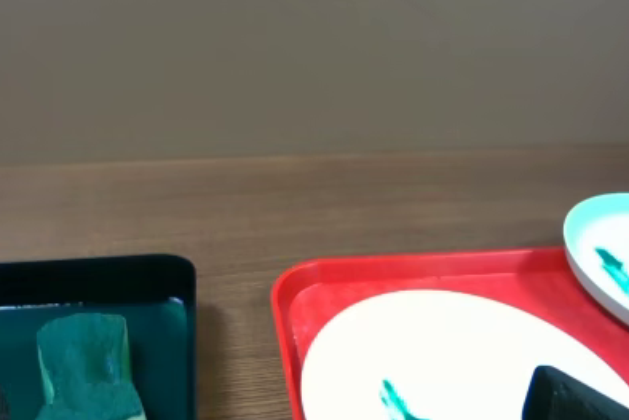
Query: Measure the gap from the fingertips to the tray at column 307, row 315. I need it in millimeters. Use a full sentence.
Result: The tray at column 307, row 315 sits 279 millimeters from the gripper's fingertips.
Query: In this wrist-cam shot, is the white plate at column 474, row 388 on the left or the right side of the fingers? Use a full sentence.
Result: The lateral correction needed for the white plate at column 474, row 388 is to the right.
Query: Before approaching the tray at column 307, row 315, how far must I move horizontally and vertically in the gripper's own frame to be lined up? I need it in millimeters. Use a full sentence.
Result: Aligning the claw with the tray at column 307, row 315 in gripper coordinates takes 28 millimeters right and 157 millimeters down.
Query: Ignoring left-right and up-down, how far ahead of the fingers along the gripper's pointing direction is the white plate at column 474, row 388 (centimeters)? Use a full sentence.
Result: The white plate at column 474, row 388 lies ahead of the gripper tips, along the gripper axis, by 16.1 centimeters.
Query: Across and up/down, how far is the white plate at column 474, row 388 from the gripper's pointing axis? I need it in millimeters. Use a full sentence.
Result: To line the gripper up with the white plate at column 474, row 388 in its own frame, it should move 124 millimeters right and 159 millimeters down.
